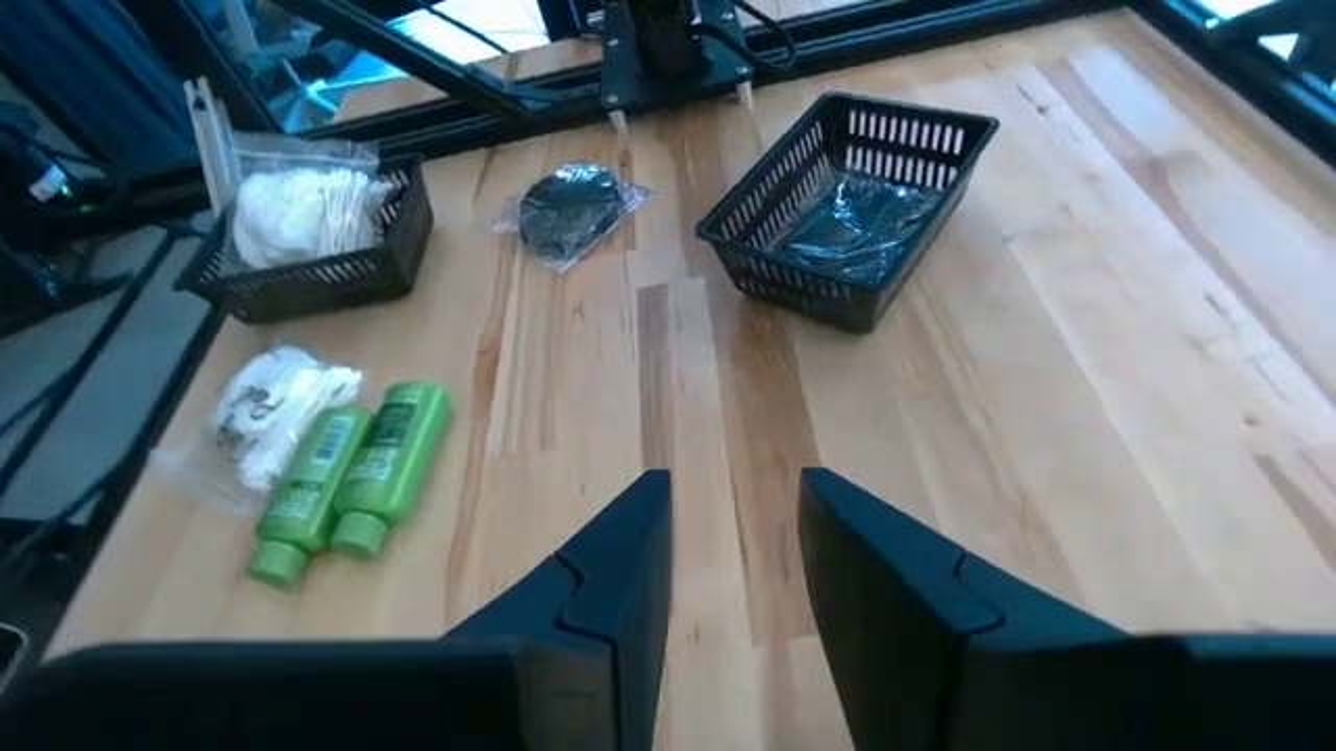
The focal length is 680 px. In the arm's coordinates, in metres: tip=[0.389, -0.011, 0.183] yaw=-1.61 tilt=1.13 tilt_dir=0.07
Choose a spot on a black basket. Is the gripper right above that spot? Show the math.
Black basket: pixel (911, 144)
Spot straight below the gripper: below the image
Error right in the image ≈ 0.103 m
Error up in the image ≈ 0.332 m
Image right, in the arm's axes = (cos(yaw), sin(yaw)) = (cos(-1.61), sin(-1.61)) = (-0.039, -0.999)
Image up, in the arm's axes = (-sin(yaw), cos(yaw)) = (0.999, -0.039)
Move = error right · image right + error up · image up = 0.103 · (-0.039, -0.999) + 0.332 · (0.999, -0.039) = (0.328, -0.116) m
Goal = tip + move = (0.389, -0.011) + (0.328, -0.116) = (0.717, -0.127) m
Length of the move = √(0.328² + (-0.116)²) = 0.348 m
Lined up (within 0.02 m)? 0.348 ≥ 0.02, so no
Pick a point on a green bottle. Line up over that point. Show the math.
Green bottle: pixel (383, 480)
Spot straight below the gripper: below the image
Error right in the image ≈ -0.199 m
Error up in the image ≈ 0.134 m
Image right, in the arm's axes = (cos(yaw), sin(yaw)) = (cos(-1.61), sin(-1.61)) = (-0.039, -0.999)
Image up, in the arm's axes = (-sin(yaw), cos(yaw)) = (0.999, -0.039)
Move = error right · image right + error up · image up = -0.199 · (-0.039, -0.999) + 0.134 · (0.999, -0.039) = (0.142, 0.194) m
Goal = tip + move = (0.389, -0.011) + (0.142, 0.194) = (0.531, 0.183) m
Length of the move = √(0.142² + 0.194²) = 0.240 m
Lined up before the move (within 0.02 m)? 0.240 ≥ 0.02, so no
